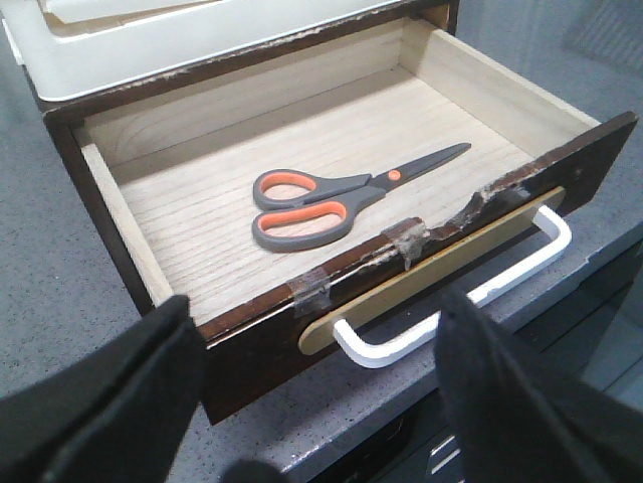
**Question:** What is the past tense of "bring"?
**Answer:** Brought

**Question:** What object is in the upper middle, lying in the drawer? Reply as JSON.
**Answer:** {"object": "scissors"}

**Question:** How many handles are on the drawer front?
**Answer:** There is one handle on the drawer front.

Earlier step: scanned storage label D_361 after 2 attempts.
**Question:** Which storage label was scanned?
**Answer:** Label D_361

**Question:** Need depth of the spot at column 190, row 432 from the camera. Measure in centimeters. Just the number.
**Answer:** 36.7

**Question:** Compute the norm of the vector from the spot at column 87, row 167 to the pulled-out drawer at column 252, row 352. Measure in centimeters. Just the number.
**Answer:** 19.1

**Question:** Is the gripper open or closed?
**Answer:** The gripper is open.

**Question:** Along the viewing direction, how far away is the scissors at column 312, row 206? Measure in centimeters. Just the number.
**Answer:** 35.7

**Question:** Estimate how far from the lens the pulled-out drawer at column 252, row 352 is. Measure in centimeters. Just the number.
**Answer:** 23.8

